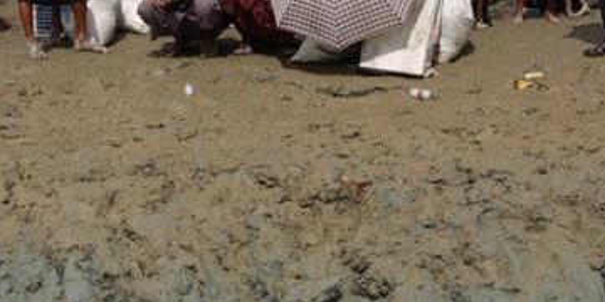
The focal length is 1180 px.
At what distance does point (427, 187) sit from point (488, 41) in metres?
2.96

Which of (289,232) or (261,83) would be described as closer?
(289,232)

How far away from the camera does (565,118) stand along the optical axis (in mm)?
6726

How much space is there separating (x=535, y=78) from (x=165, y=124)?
2415 millimetres

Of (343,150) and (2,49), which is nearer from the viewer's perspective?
(343,150)

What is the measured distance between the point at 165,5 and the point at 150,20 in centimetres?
30

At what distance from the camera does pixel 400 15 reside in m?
7.38

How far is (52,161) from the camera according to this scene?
21.0 feet

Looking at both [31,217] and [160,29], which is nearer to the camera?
[31,217]

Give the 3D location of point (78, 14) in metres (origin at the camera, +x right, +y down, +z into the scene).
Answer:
(-1.61, -0.98, 8.39)

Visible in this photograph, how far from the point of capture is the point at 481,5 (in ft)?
30.5

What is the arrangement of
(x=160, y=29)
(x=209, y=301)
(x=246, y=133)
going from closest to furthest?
(x=209, y=301)
(x=246, y=133)
(x=160, y=29)

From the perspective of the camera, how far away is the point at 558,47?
8.40 metres

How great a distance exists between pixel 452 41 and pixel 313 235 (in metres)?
2.60

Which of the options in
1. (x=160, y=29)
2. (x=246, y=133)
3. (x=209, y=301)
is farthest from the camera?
(x=160, y=29)

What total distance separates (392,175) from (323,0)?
5.69 feet

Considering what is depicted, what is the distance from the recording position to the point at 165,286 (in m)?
5.64

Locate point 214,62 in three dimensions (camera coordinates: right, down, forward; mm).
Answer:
(-602, -602, 7999)

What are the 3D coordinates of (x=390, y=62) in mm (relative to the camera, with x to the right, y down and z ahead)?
(568, -569, 7569)

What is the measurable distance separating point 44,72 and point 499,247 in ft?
11.8

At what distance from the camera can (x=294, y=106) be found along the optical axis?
7.13 metres

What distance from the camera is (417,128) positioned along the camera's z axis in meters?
6.58

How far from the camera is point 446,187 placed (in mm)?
6036
